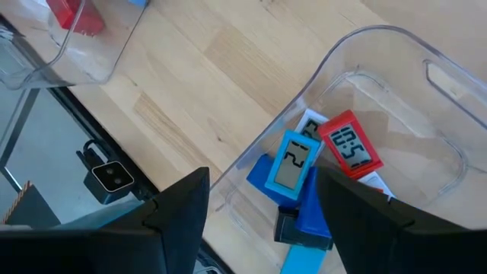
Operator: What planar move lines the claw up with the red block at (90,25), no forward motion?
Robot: left: 18 cm, up: 8 cm
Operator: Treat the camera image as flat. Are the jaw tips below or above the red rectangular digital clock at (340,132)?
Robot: below
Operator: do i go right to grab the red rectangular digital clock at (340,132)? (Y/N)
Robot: Y
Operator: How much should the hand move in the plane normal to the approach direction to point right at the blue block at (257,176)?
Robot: right: 1 cm, down: 8 cm
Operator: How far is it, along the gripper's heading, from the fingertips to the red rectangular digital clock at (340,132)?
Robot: around 12 cm
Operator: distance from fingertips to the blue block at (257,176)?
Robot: around 17 cm
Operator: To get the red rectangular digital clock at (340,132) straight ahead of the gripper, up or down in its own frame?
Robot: down
